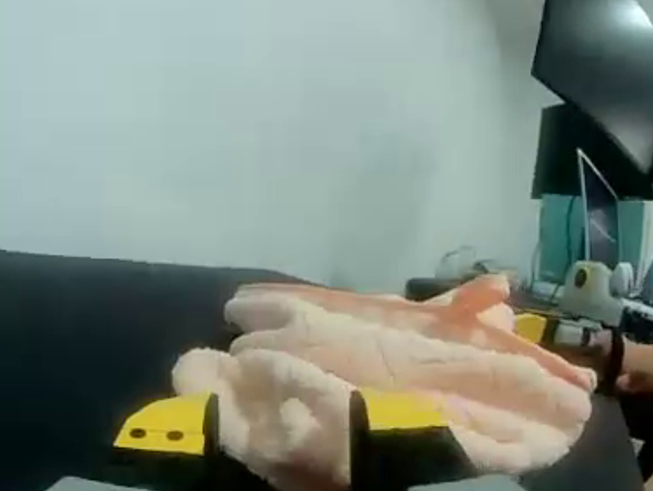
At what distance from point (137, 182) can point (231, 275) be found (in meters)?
0.226

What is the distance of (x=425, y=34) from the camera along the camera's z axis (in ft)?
3.498

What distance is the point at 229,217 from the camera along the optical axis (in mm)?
679

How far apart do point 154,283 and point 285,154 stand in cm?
41.6

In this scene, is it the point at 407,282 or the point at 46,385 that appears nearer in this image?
the point at 46,385

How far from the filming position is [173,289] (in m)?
0.434

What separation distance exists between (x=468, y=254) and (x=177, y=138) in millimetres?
1382

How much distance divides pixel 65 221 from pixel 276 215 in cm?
42.3

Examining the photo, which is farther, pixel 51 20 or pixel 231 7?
pixel 231 7

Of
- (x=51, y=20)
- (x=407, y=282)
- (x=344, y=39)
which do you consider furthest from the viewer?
(x=407, y=282)

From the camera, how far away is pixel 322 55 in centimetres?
76.2

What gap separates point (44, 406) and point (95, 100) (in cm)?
47.9

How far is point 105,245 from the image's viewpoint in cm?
50.7

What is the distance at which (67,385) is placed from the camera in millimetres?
155

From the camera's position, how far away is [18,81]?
1.117 ft

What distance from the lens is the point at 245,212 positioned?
0.703 meters

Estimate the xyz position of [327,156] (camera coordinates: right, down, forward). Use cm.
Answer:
(0.4, -20.5, 83.9)

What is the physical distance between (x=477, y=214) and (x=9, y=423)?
173.6cm

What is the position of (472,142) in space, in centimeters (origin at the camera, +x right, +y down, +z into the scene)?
(63.3, -43.0, 145.7)

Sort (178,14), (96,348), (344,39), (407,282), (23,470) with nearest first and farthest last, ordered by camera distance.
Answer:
(23,470)
(96,348)
(178,14)
(344,39)
(407,282)

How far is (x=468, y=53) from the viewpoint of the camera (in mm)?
1354

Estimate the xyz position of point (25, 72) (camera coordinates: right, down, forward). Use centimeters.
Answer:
(-41.3, -24.3, 34.5)

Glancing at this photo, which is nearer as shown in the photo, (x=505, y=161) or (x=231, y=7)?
(x=231, y=7)
